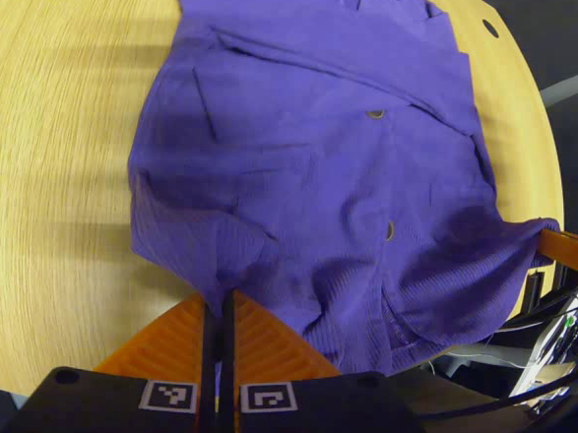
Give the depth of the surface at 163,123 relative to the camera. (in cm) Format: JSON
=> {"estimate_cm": 21.8}
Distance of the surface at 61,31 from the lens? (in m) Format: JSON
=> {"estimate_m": 0.184}
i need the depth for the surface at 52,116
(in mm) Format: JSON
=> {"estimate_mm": 187}
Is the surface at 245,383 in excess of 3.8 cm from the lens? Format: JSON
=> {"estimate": true}
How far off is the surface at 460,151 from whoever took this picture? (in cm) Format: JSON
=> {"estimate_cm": 33.6}
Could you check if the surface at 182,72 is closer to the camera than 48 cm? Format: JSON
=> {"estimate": true}
